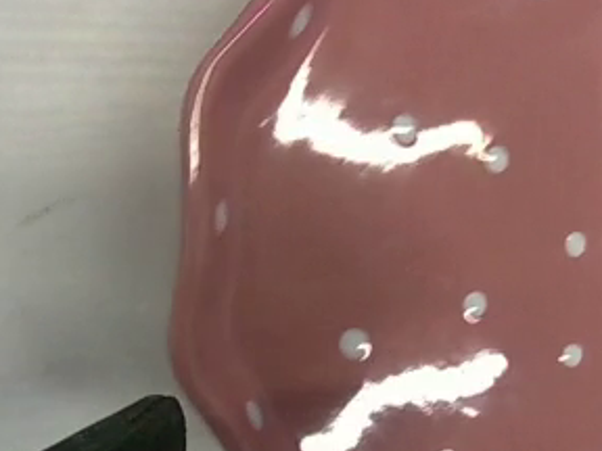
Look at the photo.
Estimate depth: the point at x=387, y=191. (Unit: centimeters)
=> Around 18.9 centimeters.
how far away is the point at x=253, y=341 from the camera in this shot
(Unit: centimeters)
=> 18.3 centimeters or so.
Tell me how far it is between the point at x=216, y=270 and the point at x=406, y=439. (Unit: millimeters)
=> Close to 63 millimeters.
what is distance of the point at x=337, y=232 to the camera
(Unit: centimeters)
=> Close to 18.6 centimeters.
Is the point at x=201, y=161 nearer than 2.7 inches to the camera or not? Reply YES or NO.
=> NO
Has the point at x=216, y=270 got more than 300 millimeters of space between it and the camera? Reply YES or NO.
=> NO
